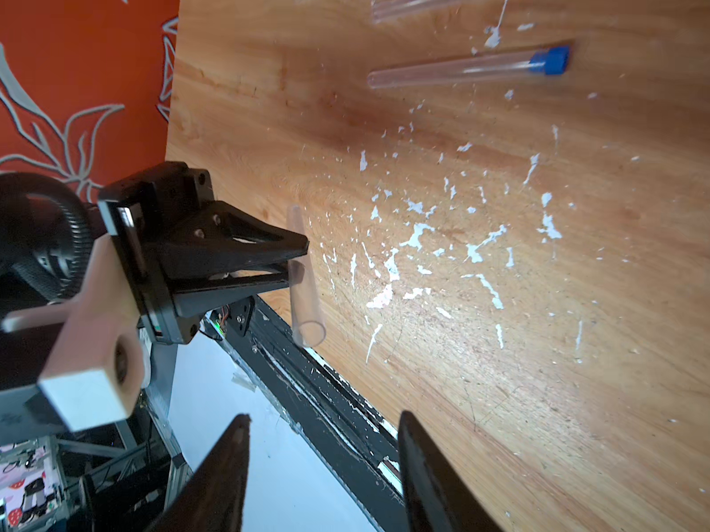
Prompt: What's the camera depth reading for the point at [561, 438]?
[A] 70.5 centimetres
[B] 41.9 centimetres
[C] 25.0 centimetres
Response: [C]

Prompt: Which sits in front relative to the camera, the point at [433, 70] or the point at [173, 479]?
[A] the point at [433, 70]
[B] the point at [173, 479]
Response: [A]

Prompt: What distance separates the point at [477, 213] from the camera?
[A] 26.4 centimetres
[B] 9.0 centimetres
[C] 15.4 centimetres
[D] 45.2 centimetres
Response: [A]

Prompt: So how far away from us is the point at [591, 173] in this picture?
[A] 22.1 centimetres
[B] 82.5 centimetres
[C] 42.7 centimetres
Response: [A]

